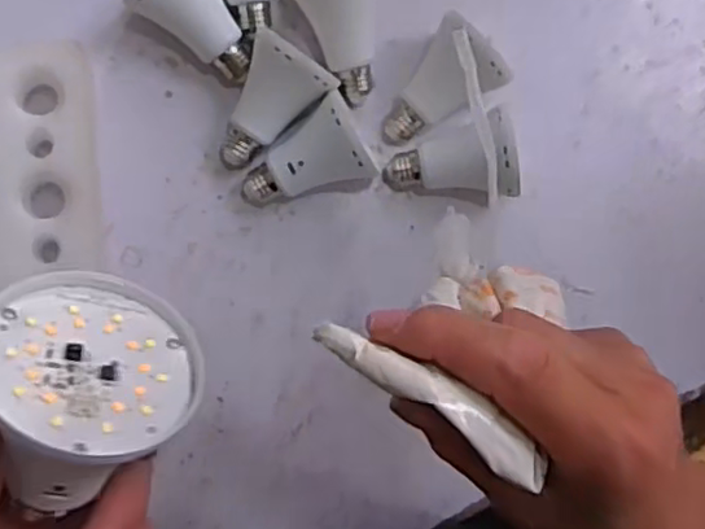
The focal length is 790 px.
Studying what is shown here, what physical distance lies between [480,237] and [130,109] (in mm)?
265

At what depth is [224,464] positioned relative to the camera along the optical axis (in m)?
0.56

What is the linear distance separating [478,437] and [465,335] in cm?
2.8

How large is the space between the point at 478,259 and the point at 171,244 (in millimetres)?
221

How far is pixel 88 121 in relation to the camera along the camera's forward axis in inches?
20.78

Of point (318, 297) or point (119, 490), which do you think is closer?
point (119, 490)

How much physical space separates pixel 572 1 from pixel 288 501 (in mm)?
429

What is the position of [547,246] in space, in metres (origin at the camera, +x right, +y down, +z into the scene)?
(0.147, -0.013, 0.593)

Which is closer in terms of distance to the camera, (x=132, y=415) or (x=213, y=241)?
(x=132, y=415)

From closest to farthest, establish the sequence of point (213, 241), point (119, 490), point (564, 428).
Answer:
point (564, 428)
point (119, 490)
point (213, 241)

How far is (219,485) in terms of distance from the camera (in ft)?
1.82

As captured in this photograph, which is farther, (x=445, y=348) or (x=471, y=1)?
(x=471, y=1)

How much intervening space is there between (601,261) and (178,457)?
1.135 feet

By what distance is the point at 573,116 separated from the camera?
0.60m

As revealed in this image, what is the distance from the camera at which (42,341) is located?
9.13 inches

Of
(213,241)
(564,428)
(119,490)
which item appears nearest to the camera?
(564,428)

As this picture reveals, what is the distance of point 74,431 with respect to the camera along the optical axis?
21.5cm

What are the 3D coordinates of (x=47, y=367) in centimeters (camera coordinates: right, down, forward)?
(-8.8, 3.0, 22.6)

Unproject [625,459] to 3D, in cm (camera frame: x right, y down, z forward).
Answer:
(7.4, 5.3, 21.1)

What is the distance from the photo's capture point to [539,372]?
21.1 cm

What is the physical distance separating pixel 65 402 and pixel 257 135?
35.4 centimetres

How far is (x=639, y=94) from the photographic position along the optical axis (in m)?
0.61

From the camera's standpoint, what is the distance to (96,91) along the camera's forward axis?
0.56 meters
